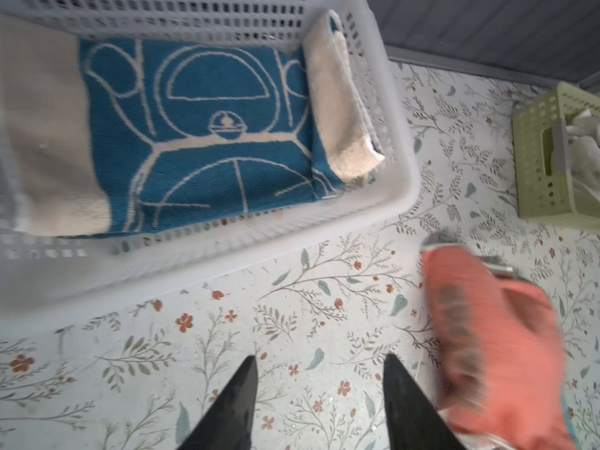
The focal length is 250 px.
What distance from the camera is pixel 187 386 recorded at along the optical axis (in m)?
0.266

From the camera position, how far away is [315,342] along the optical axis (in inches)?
11.92

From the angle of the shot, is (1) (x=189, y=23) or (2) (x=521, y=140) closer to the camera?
(1) (x=189, y=23)

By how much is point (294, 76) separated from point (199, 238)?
0.210 metres

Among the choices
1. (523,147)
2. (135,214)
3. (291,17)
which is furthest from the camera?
(523,147)

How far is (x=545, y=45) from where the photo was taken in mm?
443

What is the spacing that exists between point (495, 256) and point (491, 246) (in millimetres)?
16

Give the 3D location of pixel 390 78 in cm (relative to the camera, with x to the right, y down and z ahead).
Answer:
(9.6, -14.3, 25.7)

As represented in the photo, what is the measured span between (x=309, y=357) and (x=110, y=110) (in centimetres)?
31.1

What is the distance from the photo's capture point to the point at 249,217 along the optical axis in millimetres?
301

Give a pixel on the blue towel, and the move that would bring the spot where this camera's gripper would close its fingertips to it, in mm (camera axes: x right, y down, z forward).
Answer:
[209,128], offset (-103, -147, 187)

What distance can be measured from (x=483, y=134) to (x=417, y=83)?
0.149 metres

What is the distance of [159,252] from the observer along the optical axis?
0.276 meters

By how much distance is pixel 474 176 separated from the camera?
0.407m

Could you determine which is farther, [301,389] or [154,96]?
[301,389]

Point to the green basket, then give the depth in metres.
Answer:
[536, 186], 0.392 metres

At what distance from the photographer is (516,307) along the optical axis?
1.026 ft

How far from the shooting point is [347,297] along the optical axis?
32.1 cm

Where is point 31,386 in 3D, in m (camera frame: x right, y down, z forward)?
(-0.232, 0.132, 0.240)
